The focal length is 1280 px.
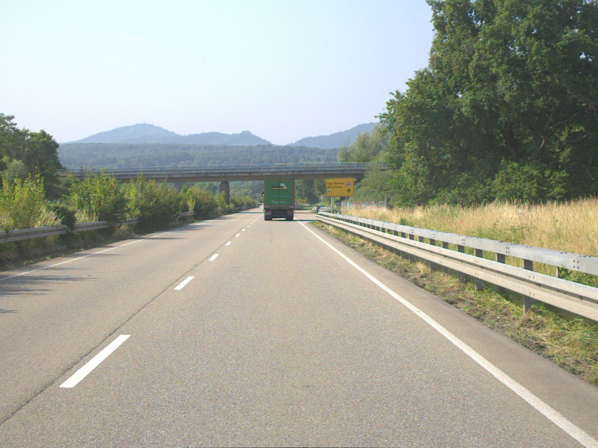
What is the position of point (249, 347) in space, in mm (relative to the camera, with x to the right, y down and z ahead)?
(-541, 1321, 13838)

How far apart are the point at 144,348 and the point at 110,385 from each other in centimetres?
286

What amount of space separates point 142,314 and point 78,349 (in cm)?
434

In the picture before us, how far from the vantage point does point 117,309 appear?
18552 millimetres

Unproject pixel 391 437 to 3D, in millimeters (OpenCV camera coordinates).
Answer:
(616, 1414, 8521)

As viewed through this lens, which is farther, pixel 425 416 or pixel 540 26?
pixel 540 26

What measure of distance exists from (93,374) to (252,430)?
121 inches

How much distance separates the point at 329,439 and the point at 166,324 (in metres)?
8.23

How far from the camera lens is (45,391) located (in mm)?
10484

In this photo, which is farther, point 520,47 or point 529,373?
point 520,47

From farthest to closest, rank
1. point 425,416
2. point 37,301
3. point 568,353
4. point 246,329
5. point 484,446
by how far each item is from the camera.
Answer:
point 37,301
point 246,329
point 568,353
point 425,416
point 484,446

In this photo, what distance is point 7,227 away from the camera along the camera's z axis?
1329 inches

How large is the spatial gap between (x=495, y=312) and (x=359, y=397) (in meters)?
9.14

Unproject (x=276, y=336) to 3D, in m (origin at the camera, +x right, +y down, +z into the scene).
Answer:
(-0.27, 1.31, 14.92)

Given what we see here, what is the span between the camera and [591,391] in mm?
10667

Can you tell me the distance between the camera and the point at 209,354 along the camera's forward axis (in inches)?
520

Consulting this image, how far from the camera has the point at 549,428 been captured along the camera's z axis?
8915 mm

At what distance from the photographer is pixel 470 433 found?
8692 millimetres

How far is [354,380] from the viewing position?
11.2 metres

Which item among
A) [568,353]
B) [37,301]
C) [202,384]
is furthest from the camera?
[37,301]

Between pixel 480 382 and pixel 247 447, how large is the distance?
3518 mm

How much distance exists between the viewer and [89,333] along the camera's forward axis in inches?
592

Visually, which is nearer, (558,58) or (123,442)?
(123,442)
